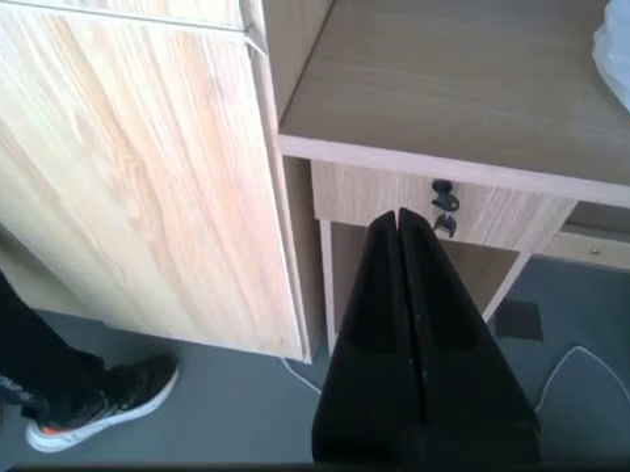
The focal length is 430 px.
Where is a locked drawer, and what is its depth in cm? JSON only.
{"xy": [504, 218], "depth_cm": 46.1}
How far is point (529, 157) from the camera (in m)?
0.407
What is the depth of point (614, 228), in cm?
47.8
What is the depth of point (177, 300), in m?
0.722
